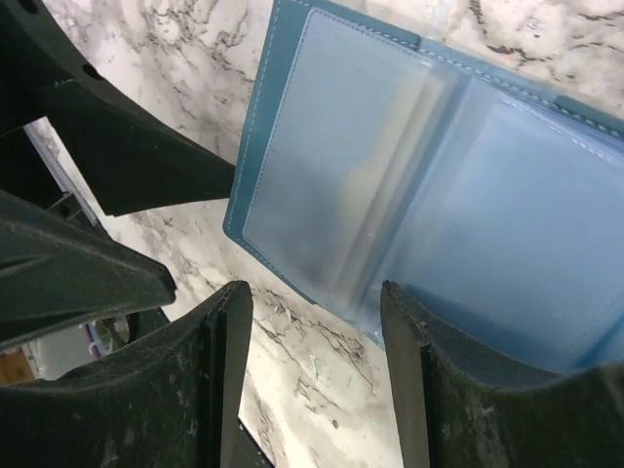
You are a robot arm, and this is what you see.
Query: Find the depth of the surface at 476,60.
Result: That's 11.6 cm.
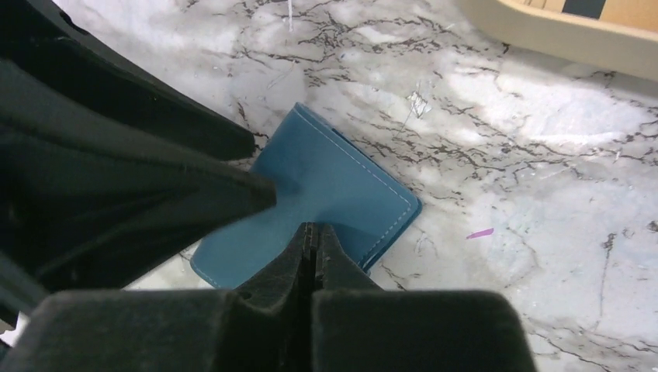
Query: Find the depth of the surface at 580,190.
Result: That's 14.0 cm.
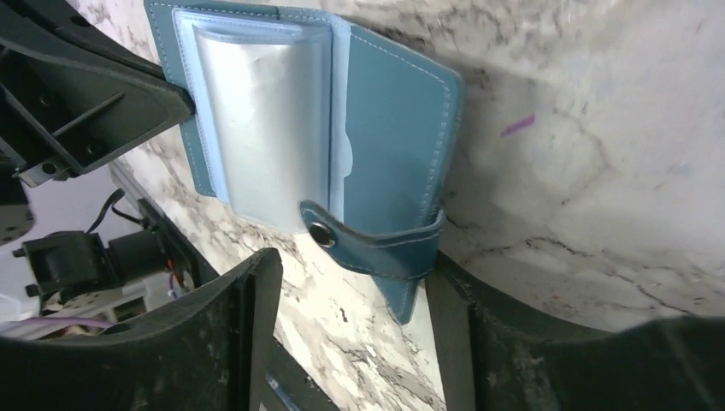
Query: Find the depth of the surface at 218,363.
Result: That's 8.7 cm.
